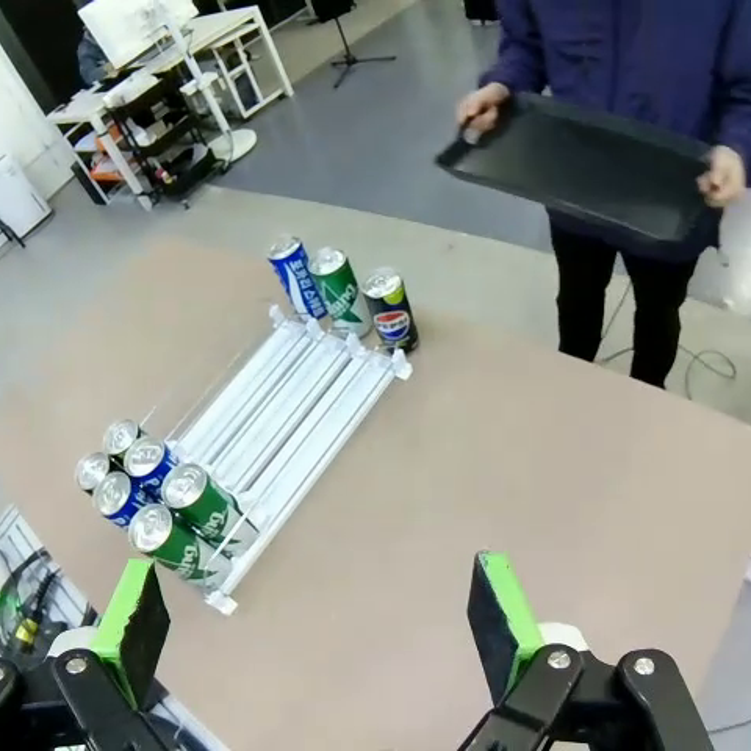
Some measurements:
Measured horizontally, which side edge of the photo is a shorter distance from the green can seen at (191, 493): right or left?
left

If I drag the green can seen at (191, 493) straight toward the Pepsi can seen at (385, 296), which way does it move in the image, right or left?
right

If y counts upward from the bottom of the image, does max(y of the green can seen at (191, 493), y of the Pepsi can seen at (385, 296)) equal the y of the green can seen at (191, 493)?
no

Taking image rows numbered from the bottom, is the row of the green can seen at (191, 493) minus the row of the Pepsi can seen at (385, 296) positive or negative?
negative

